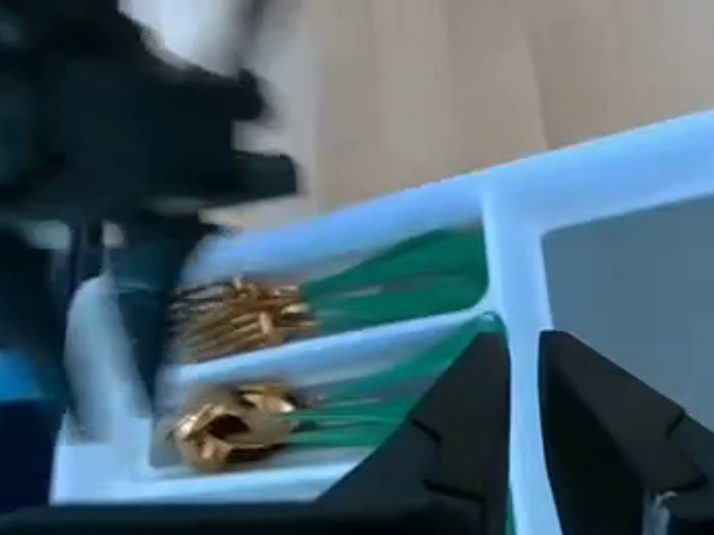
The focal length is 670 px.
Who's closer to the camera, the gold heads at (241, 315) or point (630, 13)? Point (630, 13).
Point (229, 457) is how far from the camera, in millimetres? 360 mm.
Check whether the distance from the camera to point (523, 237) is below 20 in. Yes.
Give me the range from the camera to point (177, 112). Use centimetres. 22.3 cm.
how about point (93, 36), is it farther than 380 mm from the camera No.
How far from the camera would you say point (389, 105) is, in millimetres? 397 mm.
